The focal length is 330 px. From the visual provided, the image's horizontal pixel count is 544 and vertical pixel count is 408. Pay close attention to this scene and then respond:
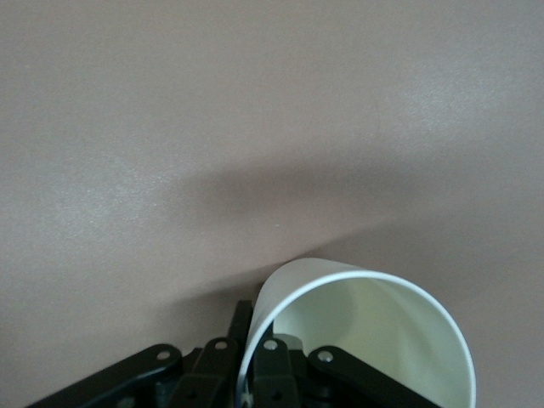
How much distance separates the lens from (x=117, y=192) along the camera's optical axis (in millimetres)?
175

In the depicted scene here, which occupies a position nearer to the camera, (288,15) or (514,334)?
(288,15)

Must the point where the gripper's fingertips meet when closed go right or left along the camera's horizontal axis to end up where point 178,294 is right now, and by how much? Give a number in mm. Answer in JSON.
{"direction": "left", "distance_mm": 42}

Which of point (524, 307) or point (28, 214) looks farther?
point (524, 307)

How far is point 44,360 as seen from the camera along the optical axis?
175 millimetres

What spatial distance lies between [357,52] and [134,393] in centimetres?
19.0

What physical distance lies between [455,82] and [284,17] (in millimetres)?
106

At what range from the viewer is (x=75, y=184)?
0.173 m

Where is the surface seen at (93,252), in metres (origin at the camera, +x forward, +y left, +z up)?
(0.175, 0.097, -0.024)

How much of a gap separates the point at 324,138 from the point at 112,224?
0.409ft

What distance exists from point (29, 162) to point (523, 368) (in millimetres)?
309

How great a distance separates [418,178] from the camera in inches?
7.53

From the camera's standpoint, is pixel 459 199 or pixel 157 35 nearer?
pixel 157 35

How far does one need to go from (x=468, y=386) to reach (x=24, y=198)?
22.2 cm

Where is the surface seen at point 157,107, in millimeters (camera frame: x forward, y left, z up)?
(175, 63, 54)

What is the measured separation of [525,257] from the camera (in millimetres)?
200

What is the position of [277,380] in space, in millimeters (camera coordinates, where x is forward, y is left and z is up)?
(95, -1, -50)

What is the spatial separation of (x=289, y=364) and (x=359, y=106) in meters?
0.141

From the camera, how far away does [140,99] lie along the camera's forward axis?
17.4cm

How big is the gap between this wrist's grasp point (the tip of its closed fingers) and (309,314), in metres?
0.039

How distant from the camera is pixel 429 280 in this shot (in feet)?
0.638

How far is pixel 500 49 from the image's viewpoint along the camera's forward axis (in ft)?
0.633

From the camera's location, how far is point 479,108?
19.3 centimetres

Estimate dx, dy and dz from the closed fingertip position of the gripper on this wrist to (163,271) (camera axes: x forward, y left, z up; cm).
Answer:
(1.5, 5.0, 2.7)

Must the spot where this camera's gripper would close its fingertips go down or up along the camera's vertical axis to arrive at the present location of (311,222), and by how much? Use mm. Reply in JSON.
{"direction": "up", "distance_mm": 54}
